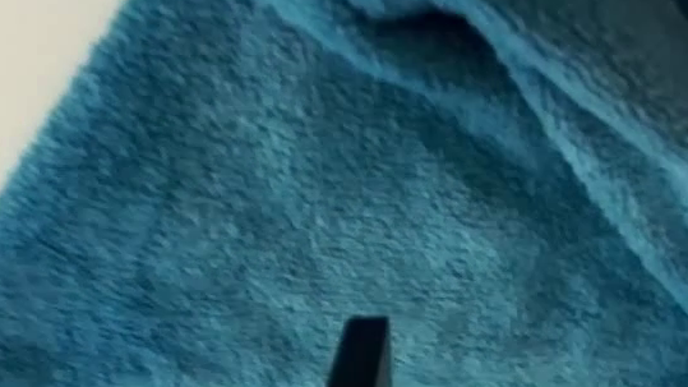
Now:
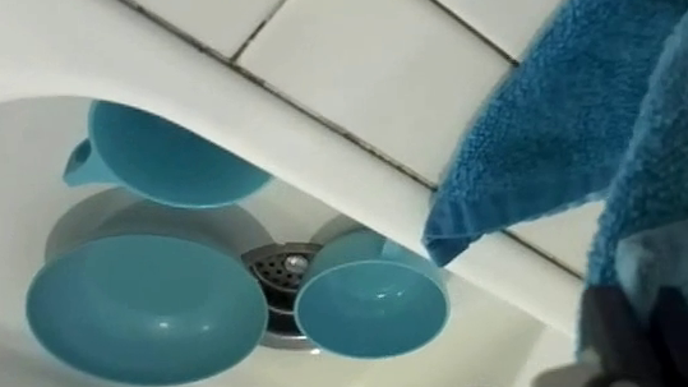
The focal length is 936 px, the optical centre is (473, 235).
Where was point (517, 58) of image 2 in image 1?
out of view
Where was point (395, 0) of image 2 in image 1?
out of view
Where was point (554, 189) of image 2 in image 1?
out of view
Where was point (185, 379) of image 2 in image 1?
out of view
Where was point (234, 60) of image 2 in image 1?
out of view
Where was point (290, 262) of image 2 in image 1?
out of view
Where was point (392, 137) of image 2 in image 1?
out of view
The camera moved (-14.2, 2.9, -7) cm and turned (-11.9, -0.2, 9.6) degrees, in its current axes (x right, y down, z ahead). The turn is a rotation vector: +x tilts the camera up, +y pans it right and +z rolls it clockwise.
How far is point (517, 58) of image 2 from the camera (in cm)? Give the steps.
Match in image 1: out of view, so can't triangulate
Estimated depth ≈ 30.5 cm
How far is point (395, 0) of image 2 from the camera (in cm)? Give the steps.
Match in image 1: out of view, so can't triangulate
Estimated depth ≈ 28.4 cm
